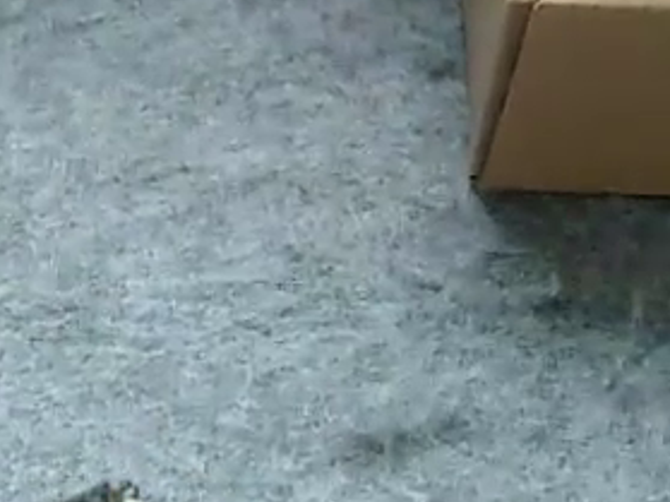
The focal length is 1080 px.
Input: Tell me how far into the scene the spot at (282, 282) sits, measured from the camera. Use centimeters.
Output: 21.7
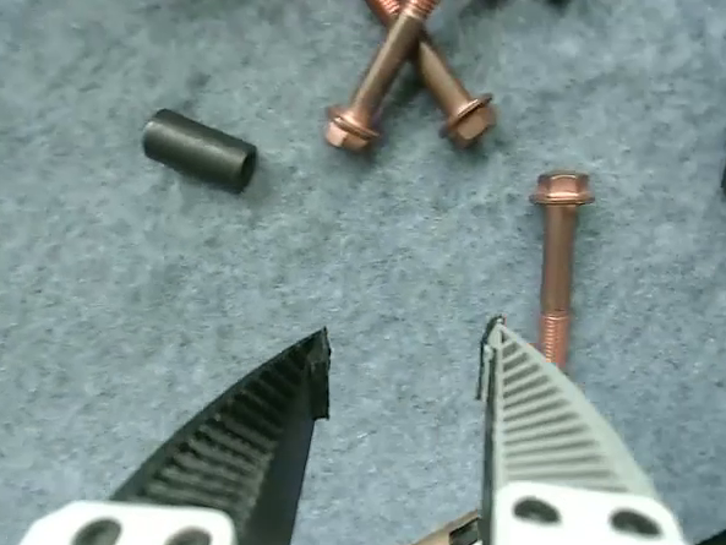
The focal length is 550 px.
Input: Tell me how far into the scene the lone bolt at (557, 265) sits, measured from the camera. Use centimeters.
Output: 18.0
